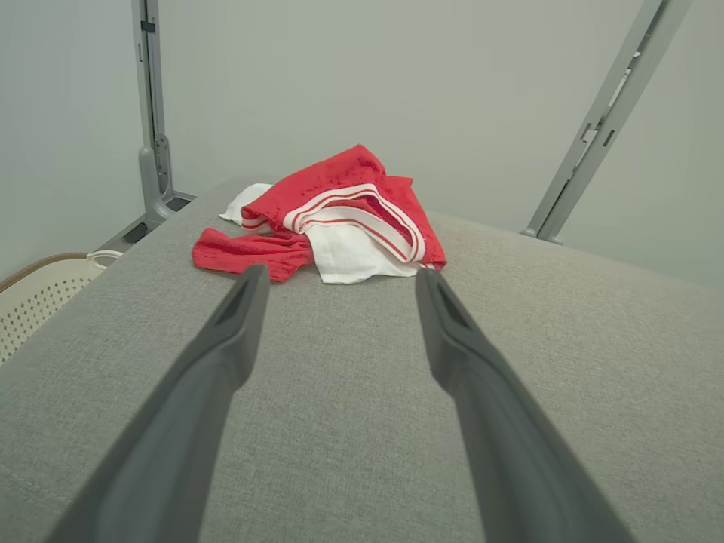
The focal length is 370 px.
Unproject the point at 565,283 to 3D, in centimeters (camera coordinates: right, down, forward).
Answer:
(24.6, 1.5, 46.7)

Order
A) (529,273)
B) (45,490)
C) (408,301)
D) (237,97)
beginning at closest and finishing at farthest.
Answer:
(45,490) < (408,301) < (529,273) < (237,97)

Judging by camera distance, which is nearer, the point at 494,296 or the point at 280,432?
the point at 280,432

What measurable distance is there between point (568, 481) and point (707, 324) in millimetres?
567

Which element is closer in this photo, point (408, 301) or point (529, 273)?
point (408, 301)

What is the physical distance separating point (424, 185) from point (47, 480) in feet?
2.793

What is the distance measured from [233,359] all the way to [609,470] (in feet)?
1.042

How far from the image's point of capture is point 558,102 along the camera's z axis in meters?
0.775

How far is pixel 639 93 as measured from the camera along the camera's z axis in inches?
29.26

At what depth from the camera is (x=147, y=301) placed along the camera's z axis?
0.307 m

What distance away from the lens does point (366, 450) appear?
0.836 feet

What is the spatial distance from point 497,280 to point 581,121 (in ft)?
1.864

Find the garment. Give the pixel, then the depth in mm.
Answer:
(330,219), 389 mm

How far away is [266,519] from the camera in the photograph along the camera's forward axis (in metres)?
0.219

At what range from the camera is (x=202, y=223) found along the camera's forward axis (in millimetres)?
424

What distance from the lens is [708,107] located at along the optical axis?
28.94 inches

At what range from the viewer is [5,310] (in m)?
0.511

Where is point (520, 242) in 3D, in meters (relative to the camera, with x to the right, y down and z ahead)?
(0.227, -0.042, 0.547)
